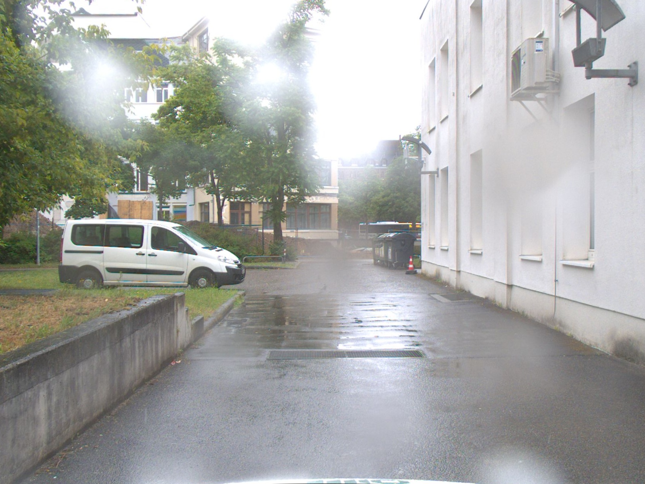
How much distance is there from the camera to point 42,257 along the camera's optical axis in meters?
30.8

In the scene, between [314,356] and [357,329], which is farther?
[357,329]

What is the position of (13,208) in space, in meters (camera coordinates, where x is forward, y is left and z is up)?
(8.96, 4.25, 0.44)

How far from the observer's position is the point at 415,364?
313 inches

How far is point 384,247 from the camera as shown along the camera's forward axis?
28.5 meters

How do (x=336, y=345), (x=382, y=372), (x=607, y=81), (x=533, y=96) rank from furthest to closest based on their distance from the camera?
(x=533, y=96), (x=336, y=345), (x=607, y=81), (x=382, y=372)

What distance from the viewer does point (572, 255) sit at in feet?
33.1

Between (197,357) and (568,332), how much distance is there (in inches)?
221

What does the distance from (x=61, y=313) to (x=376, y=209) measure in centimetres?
7012

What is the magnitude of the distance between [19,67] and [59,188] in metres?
2.36

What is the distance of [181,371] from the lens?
7636mm

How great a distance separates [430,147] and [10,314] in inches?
674

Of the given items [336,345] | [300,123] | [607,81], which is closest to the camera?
[607,81]

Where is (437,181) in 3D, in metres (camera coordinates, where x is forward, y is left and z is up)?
(20.43, -3.61, 1.80)

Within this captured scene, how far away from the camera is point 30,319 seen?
569 cm

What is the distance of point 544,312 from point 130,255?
420 inches

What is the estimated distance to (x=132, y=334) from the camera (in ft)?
20.6

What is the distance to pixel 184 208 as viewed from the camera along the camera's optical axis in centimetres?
6627

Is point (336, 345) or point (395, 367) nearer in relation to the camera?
point (395, 367)

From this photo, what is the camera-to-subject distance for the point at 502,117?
13.0 metres

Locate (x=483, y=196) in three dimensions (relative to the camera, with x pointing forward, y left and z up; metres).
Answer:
(15.93, -3.94, 1.07)

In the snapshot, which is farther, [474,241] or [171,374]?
[474,241]

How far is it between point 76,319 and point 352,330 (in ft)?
20.3
